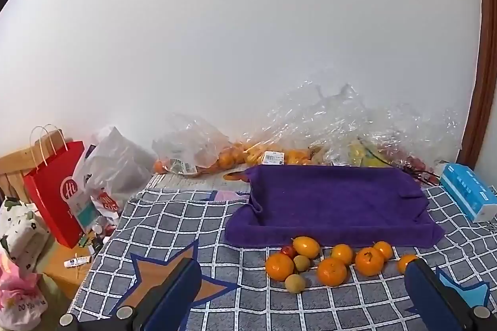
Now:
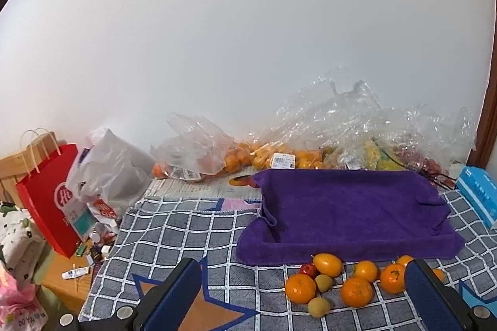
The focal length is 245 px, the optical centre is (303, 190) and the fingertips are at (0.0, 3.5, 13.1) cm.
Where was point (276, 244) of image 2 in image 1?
[260, 227]
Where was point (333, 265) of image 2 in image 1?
[311, 248]
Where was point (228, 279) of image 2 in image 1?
[215, 257]
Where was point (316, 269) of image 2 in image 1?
[295, 250]
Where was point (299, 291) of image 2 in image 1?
[277, 268]
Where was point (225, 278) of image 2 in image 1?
[212, 256]
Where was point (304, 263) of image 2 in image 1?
[285, 246]
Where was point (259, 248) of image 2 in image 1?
[244, 230]
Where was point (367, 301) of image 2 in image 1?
[341, 280]
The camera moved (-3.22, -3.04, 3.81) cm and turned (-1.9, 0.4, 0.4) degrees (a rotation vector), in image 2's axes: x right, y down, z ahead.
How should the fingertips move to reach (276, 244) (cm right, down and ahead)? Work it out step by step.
In image 1: (260, 227)
Lens distortion: small
Without the rotation = (260, 227) rotated by (1.9, -0.4, -0.4) degrees = (259, 219)
Disparity in y = 219 - 244 = -25 px
Pixels from centre = 219 - 190 = 29 px
Depth = (focal length * move down - pixels from centre * move ahead) / disparity = (245 * (-3.04) - 29 * 3.81) / (-25) = (-744.8 - 110.49) / (-25) = -855.29 / (-25) = 34.2 cm
Right of the camera ≈ -3.8 cm
Down from the camera ≈ 7.7 cm
From the fingertips = (right, down, depth) - fingertips = (-3.8, 7.7, 34.2) - (0.0, 3.5, 13.1) = (-3.8, 4.2, 21.1) cm
Between the fingers? no
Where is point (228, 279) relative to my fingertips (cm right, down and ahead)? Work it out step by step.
In image 1: (215, 257)
Lens distortion: too large to triangulate
Depth ≈ 31.0 cm
Right of the camera ≈ -10.3 cm
Down from the camera ≈ 12.2 cm
From the fingertips = (right, down, depth) - fingertips = (-10.3, 12.2, 31.0) - (0.0, 3.5, 13.1) = (-10.3, 8.7, 17.9) cm
Between the fingers? no
